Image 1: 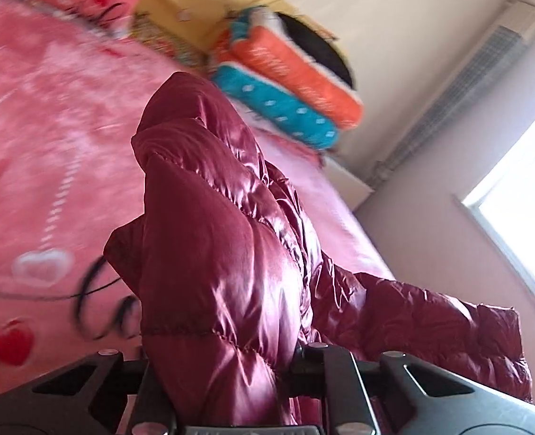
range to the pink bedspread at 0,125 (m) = 0.4
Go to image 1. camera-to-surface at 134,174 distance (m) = 0.5
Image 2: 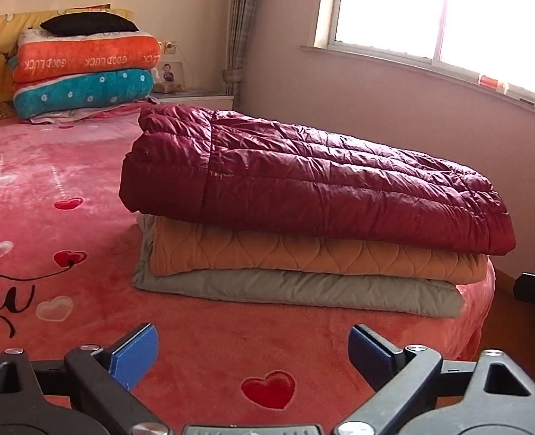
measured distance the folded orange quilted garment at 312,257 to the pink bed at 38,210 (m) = 0.5
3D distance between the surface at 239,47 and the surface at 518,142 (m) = 1.7
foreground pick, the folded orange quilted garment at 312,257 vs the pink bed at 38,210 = folded orange quilted garment
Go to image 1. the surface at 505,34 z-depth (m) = 1.7
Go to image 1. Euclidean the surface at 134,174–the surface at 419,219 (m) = 1.9
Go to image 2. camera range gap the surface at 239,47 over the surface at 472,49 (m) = 0.6
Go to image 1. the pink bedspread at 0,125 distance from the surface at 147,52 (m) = 0.9
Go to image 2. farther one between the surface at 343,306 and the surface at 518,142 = surface at 518,142
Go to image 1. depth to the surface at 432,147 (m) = 2.1
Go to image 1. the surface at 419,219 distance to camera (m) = 2.0
